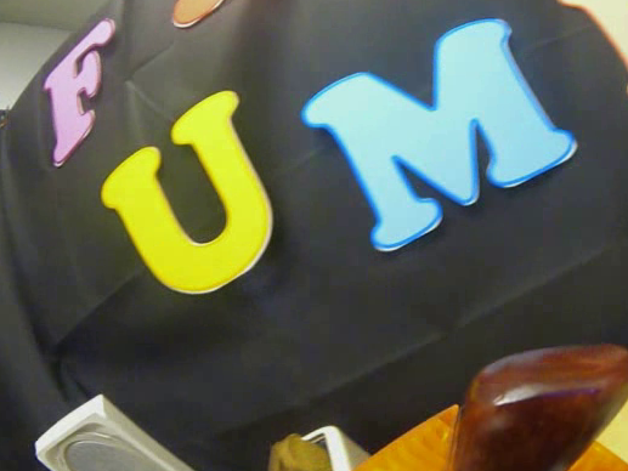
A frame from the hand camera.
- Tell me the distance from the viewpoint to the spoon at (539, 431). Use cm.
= 4
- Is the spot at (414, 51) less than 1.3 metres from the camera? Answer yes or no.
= yes
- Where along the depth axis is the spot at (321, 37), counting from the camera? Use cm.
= 59
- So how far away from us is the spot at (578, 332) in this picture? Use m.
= 0.50
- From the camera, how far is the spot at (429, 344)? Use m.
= 0.59
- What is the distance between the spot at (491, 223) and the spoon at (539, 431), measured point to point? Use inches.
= 22
